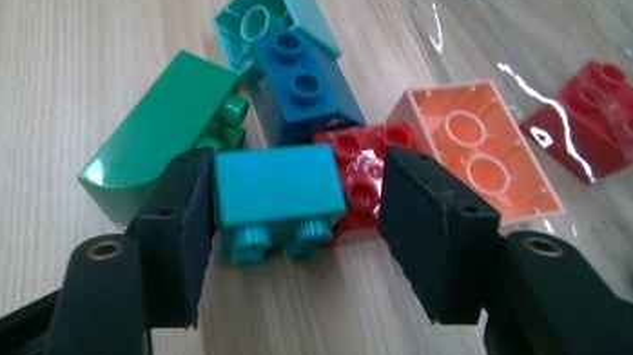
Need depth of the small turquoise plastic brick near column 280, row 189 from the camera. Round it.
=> 0.10 meters
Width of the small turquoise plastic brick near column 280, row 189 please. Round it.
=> 0.03 meters
